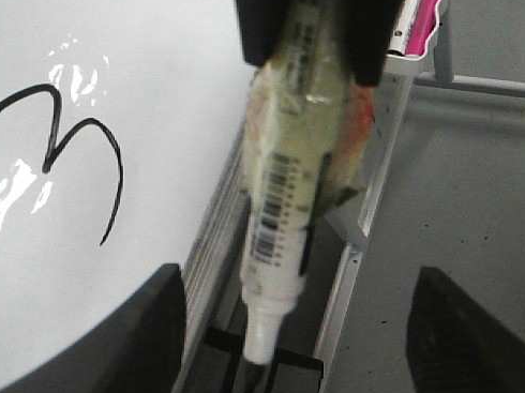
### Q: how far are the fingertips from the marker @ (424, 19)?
0.397 m.

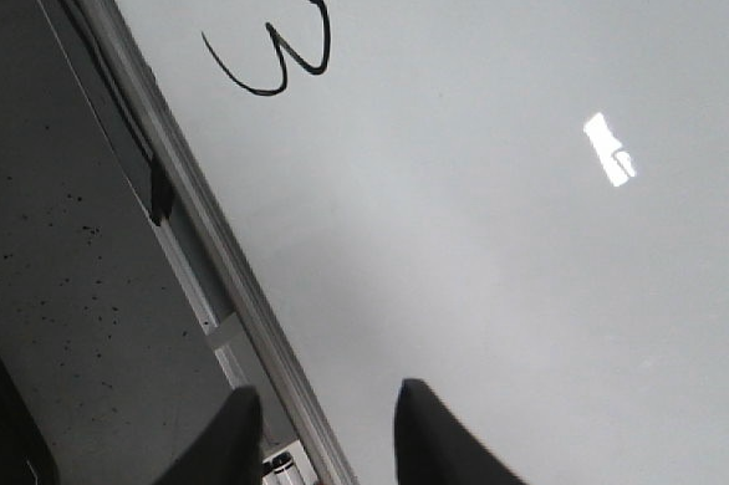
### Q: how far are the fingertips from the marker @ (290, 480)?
0.363 m.

